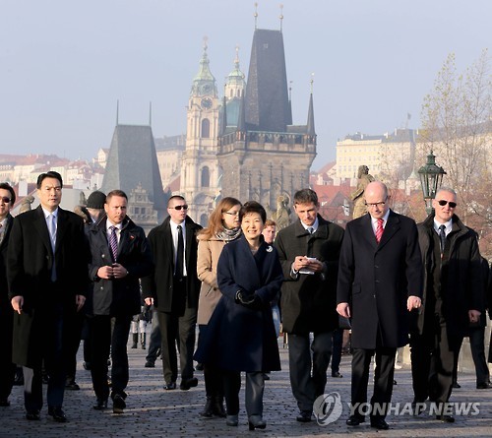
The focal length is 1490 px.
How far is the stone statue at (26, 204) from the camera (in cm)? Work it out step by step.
Opposite edges: (30, 194), (23, 212)
Real span ≈ 34.8 cm
Span in pixels = √((30 - 23)² + (212 - 194)²) = 19 px
Distance = focal length × real span / span in pixels = 1490 × 34.8 / 19 = 2729.1 cm
